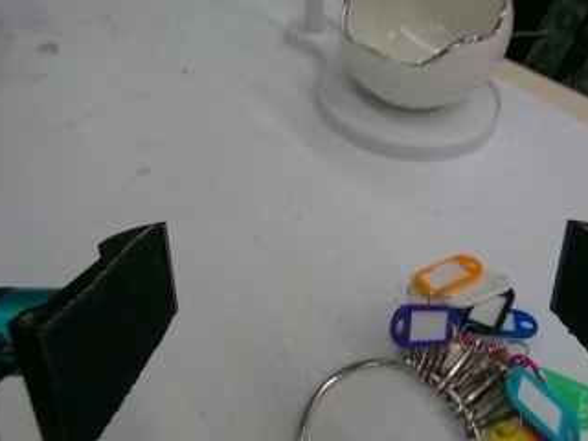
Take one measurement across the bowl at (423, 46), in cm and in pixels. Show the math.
Actual span ≈ 12.0 cm
Edges: (342, 55), (502, 55)
Apparent span = 502 - 342 = 160 px
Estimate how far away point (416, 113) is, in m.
0.343
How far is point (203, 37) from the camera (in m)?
0.447
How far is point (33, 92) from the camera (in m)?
0.371
